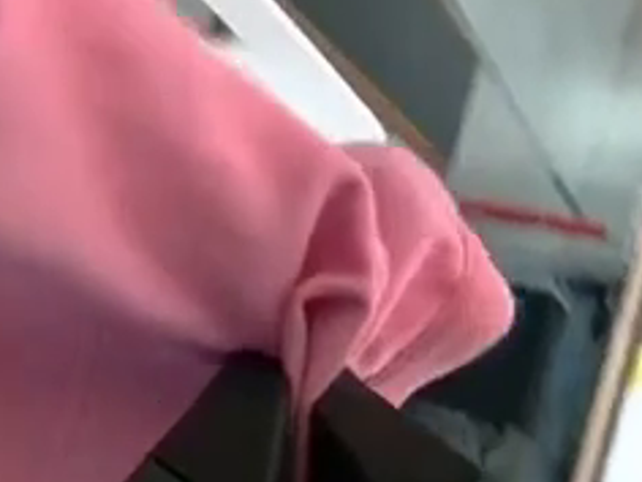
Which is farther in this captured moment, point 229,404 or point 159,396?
point 159,396

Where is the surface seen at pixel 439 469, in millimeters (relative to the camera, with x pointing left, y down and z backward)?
(-9, 18, -73)

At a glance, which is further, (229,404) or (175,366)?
(175,366)

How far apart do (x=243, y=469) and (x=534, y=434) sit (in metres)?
2.976

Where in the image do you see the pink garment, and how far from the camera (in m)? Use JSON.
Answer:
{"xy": [341, 314], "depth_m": 0.100}

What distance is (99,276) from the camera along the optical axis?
107mm

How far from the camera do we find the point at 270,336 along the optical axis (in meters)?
0.102

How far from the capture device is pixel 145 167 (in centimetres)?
10.9

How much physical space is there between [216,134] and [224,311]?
0.022 m

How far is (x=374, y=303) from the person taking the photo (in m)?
0.099

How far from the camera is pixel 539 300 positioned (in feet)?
9.674

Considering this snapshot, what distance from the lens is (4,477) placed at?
0.389 feet

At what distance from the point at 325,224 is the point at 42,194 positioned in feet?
0.117

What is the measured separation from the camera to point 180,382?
0.115m

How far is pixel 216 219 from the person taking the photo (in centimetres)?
10.6

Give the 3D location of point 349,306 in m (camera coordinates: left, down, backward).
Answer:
(-0.003, 0.007, -0.100)
